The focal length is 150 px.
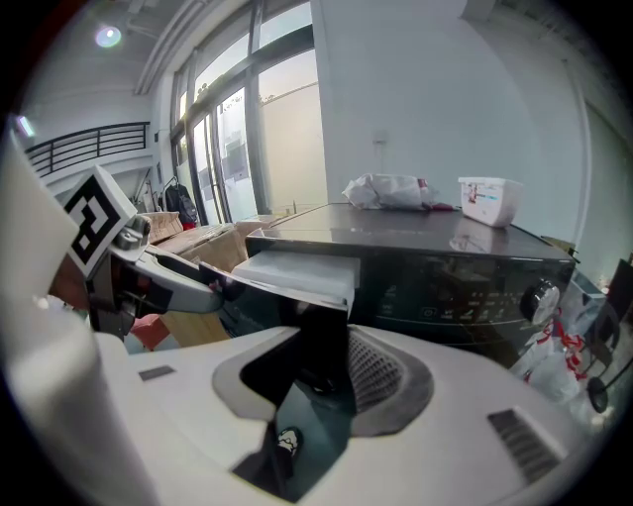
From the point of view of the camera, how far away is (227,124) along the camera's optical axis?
1.413 meters

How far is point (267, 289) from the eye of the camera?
11.6cm

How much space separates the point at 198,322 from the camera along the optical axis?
0.457 m

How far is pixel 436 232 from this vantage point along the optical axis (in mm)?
178

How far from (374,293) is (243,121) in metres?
2.191

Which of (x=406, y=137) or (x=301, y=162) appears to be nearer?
(x=406, y=137)

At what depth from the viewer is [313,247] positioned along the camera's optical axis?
187 mm

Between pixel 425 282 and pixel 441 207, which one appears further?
pixel 441 207

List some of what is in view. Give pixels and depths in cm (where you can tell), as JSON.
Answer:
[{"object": "white tub", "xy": [487, 201]}, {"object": "crumpled bag", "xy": [391, 191], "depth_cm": 35.4}]

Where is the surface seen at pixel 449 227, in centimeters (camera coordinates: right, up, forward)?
(22.1, 4.3, 19.5)

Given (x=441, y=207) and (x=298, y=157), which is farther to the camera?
(x=298, y=157)

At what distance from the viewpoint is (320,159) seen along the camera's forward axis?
1.215 metres

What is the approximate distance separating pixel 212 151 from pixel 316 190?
1708 millimetres

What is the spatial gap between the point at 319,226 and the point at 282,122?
1.628 m

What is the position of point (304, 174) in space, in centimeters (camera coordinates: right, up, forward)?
(-11.9, 75.5, 133.7)

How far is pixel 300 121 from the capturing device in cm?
113.6

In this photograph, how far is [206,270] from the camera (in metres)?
0.163

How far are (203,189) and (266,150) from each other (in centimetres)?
143.5
